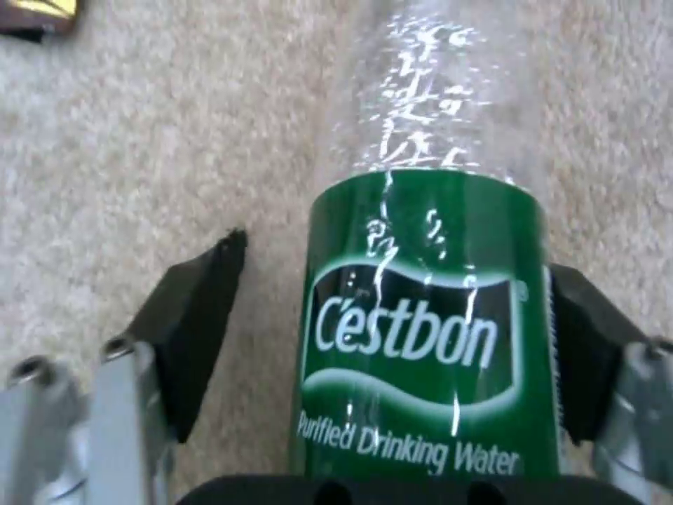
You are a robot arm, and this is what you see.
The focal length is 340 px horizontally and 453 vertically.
Measured from the camera, point column 401, row 381 is 7.0 cm away.
From the lens, point column 450, row 355 is about 7.0 cm away.
Point column 512, row 388 sits 7.2 cm from the camera.
The depth of point column 419, row 393 is 6.9 cm.
The depth of point column 397, row 254 is 7.5 cm.
Point column 350, row 326 is at a depth of 7.6 cm.
Point column 504, row 318 sits 7.4 cm from the camera.
Point column 401, row 381 and point column 397, row 254 are 2.0 cm apart.
